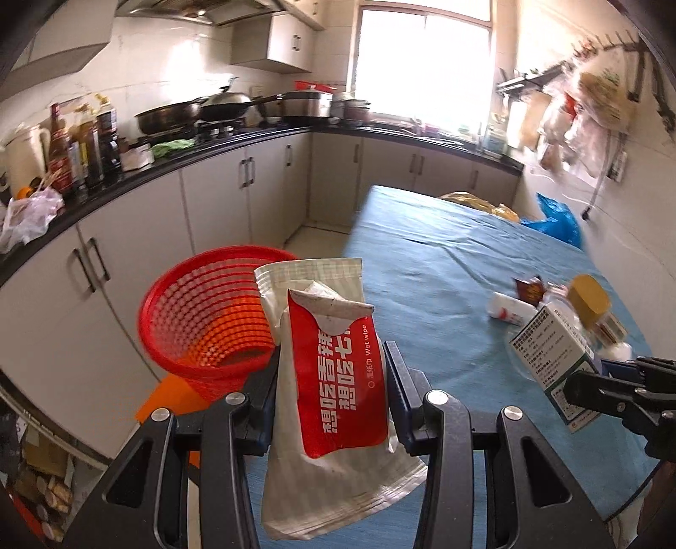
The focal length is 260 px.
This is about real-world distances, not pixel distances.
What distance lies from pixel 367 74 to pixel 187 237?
200.1cm

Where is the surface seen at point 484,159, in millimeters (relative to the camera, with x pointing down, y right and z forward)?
(-769, 942, 1328)

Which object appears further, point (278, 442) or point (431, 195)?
point (431, 195)

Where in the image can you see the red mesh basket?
[203, 312]

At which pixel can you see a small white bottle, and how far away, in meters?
(507, 310), 0.249 meters

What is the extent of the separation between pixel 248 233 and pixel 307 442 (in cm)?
123.5

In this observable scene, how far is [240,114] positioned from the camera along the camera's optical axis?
1.082 m

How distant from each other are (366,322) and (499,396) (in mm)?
182

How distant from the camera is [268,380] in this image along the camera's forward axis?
83 mm

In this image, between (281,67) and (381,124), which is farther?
(381,124)

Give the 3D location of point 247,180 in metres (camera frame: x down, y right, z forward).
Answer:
(-0.449, -0.400, 1.052)

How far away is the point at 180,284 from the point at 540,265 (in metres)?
0.622

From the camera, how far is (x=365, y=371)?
3.69 inches

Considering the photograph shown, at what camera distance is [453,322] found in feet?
0.856

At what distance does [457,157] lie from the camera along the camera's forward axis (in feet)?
4.524

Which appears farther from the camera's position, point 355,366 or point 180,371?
point 180,371

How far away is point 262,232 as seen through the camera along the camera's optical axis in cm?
134.4

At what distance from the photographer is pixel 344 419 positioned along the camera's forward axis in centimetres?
8.3

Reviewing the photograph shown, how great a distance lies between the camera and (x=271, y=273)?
109 mm
